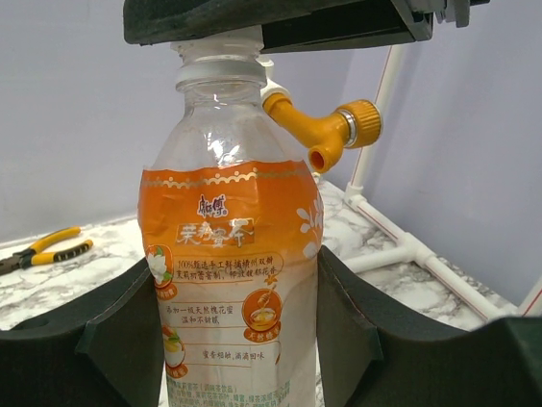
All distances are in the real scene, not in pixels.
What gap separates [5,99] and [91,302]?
0.51 m

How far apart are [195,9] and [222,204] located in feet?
0.18

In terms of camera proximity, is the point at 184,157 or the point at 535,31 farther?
the point at 535,31

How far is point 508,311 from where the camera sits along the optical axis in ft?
1.87

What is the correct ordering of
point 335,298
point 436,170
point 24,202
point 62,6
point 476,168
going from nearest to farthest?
point 335,298, point 62,6, point 24,202, point 476,168, point 436,170

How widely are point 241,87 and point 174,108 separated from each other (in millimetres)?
542

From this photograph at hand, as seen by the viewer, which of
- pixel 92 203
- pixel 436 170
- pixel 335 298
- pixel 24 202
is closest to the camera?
pixel 335 298

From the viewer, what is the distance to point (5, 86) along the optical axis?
1.516ft

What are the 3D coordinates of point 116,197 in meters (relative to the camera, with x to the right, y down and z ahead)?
(-0.265, -0.010, 0.638)

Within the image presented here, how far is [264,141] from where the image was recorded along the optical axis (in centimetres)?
11.3

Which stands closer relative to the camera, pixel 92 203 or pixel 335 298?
pixel 335 298

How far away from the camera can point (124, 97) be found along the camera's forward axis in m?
0.56

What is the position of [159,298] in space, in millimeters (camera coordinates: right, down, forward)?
(-35, 29, 115)

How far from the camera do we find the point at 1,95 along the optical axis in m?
0.47

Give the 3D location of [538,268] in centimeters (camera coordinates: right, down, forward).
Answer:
(44.7, 10.9, 63.4)

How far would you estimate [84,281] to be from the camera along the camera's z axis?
1.673 feet

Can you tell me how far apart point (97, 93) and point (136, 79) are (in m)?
0.06

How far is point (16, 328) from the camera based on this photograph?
0.07 meters

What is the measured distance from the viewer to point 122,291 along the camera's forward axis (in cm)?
9.7

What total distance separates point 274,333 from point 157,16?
0.324 ft

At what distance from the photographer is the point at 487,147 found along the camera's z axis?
65.3 cm

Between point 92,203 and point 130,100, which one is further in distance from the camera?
point 92,203
